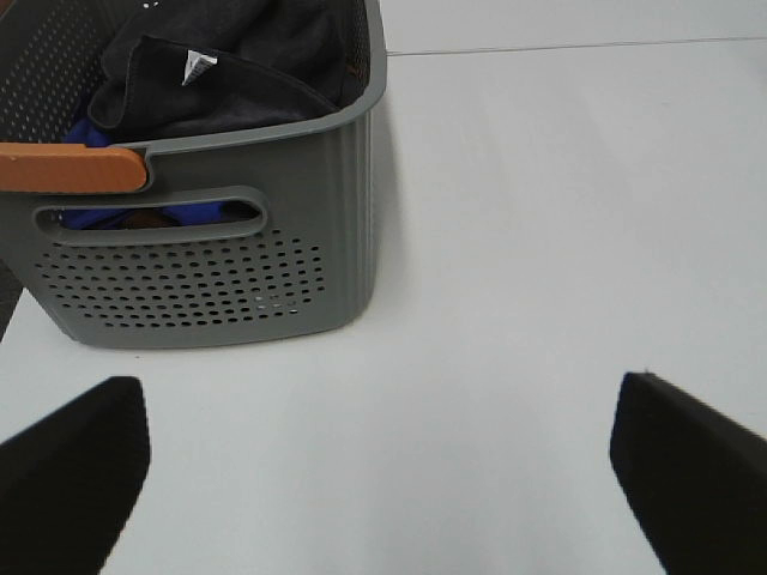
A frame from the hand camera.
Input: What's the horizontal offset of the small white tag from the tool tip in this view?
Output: Best guess: 13.4 centimetres left.
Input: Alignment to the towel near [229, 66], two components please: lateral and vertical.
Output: That's 11.3 centimetres left and 5.0 centimetres up.
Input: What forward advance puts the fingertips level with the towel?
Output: The towel is 39.2 centimetres ahead.
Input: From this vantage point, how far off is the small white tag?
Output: 44.7 centimetres.
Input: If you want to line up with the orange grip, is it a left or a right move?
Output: From what I can see, left.
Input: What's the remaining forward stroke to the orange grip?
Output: 17.6 centimetres or so.
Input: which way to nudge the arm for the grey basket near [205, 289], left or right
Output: My answer: left.
